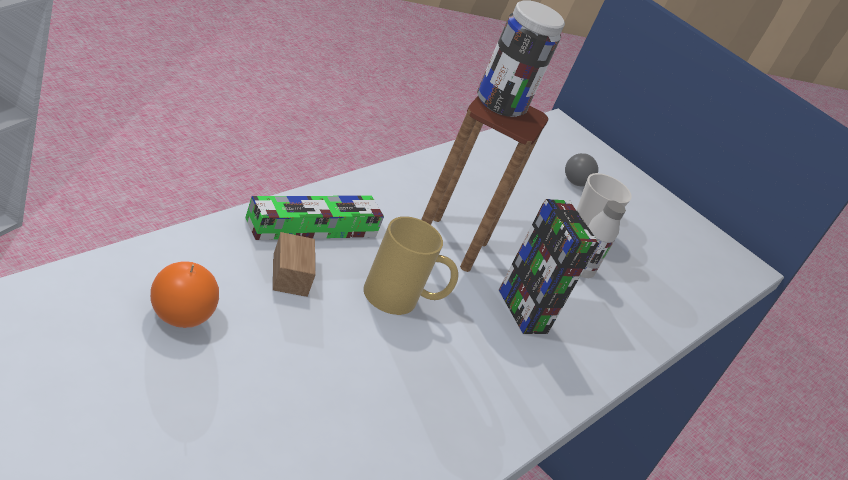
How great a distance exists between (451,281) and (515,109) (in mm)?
243

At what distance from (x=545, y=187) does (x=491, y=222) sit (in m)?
0.338

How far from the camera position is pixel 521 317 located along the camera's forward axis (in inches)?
55.03

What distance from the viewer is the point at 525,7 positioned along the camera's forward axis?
1.301 m

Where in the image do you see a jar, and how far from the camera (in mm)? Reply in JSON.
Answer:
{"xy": [520, 58], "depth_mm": 1304}

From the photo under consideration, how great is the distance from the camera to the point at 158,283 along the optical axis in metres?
1.154

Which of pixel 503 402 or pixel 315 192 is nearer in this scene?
pixel 503 402

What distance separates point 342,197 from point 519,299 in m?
0.284

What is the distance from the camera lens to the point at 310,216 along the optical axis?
1371mm

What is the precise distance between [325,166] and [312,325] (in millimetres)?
1649

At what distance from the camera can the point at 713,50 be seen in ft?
5.705

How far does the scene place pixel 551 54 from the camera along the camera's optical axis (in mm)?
1316

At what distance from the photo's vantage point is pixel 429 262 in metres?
1.294

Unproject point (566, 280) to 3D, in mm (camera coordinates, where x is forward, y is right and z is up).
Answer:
(1347, 188, -53)

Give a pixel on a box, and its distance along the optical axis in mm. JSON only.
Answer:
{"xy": [547, 266], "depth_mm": 1347}

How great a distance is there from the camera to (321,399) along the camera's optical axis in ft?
3.858

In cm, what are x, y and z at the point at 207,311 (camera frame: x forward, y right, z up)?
(116.4, -24.6, -8.1)

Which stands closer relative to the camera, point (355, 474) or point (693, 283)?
point (355, 474)

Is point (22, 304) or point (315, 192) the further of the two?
point (315, 192)
